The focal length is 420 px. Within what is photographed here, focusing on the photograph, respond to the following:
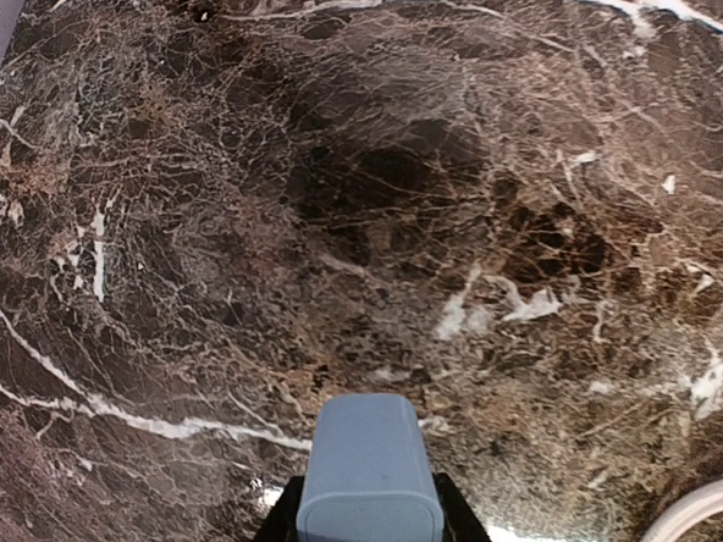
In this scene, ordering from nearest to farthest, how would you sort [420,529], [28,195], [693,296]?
[420,529] < [693,296] < [28,195]

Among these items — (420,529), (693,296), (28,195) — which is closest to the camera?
(420,529)

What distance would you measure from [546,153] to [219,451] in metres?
0.169

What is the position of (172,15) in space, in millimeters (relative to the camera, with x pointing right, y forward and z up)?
(-85, 151, 115)

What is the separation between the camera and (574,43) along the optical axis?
12.9 cm

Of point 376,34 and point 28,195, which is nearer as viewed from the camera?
point 376,34

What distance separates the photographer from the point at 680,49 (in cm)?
12.2

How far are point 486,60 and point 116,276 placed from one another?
17.1 cm

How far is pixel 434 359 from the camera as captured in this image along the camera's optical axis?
0.462 feet

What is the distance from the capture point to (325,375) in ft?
0.480

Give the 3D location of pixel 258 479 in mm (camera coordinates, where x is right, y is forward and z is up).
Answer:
(-42, 152, -84)

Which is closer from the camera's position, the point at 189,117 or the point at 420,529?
the point at 420,529

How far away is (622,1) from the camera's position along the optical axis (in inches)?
4.89

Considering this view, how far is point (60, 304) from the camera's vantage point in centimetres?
16.4

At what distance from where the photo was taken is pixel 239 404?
15.2 centimetres

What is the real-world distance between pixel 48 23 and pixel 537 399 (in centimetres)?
30.7

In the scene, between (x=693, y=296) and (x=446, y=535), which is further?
(x=693, y=296)

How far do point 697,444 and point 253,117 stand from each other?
0.226 meters

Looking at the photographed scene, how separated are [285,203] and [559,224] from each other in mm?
97

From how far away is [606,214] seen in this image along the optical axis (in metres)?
0.131

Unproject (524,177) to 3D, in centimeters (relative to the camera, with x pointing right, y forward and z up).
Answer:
(5.6, 13.4, 3.2)

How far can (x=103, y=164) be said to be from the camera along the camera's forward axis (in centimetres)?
15.7

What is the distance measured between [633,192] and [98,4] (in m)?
0.262
